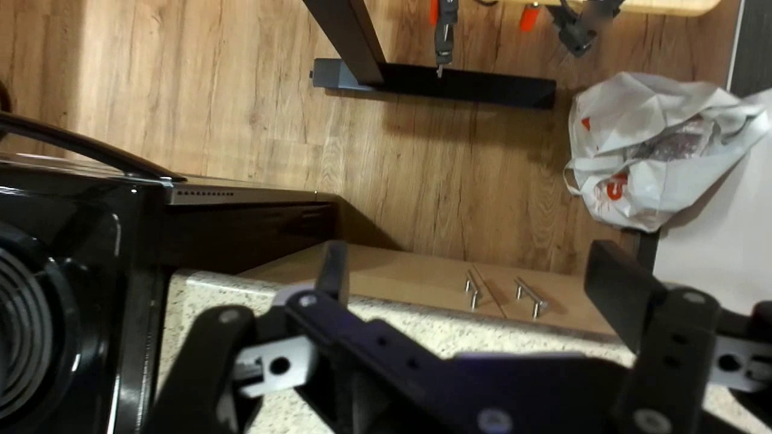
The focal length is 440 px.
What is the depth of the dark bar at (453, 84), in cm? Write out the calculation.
Actual span ≈ 70.3 cm
Endpoints: (312, 71), (554, 94)
Span in pixels = √((554 − 312)² + (94 − 71)²) = 243 px
Depth = focal length × actual span ÷ span in pixels = 440 × 70.3 ÷ 243 = 127.3 cm
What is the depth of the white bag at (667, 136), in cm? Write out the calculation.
Actual span ≈ 34.0 cm
Endpoints: (654, 231), (675, 81)
Span in pixels = √((675 − 654)² + (231 − 81)²) = 151 px
Depth = focal length × actual span ÷ span in pixels = 440 × 34.0 ÷ 151 = 99.1 cm
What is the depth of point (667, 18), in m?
1.271
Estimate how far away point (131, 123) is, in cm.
140.4
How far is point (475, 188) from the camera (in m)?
1.317
